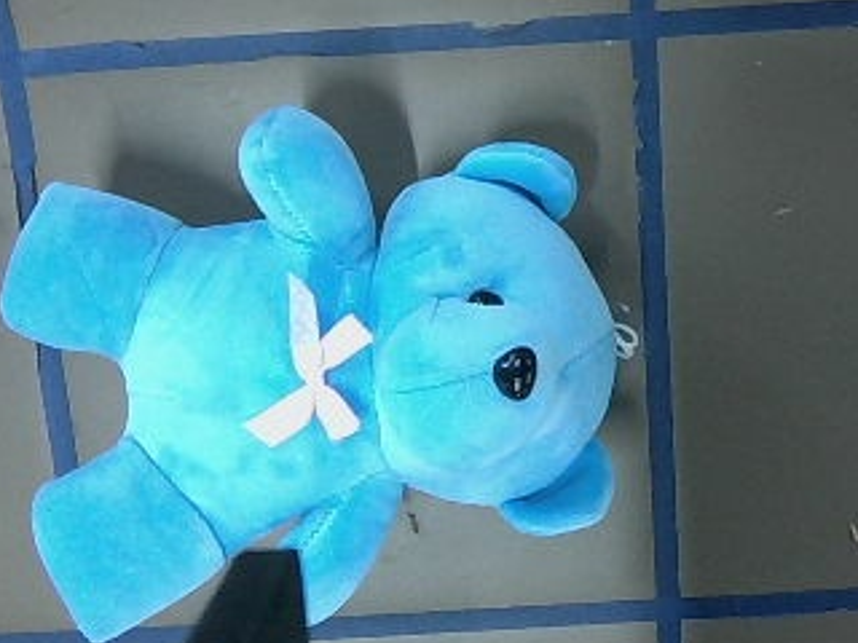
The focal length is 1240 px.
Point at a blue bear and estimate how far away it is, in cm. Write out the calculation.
Location: (344, 371)
Opposite edges: (239, 145), (369, 565)
Size in pixels = √((369 − 239)² + (565 − 145)²) = 440 px
Physical size ≈ 15.1 cm
Distance from the camera = focal length × physical size ÷ size in pixels = 1240 × 15.1 ÷ 440 = 42.6 cm
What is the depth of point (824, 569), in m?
0.490
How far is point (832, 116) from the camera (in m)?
0.465
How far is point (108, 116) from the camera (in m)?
0.462
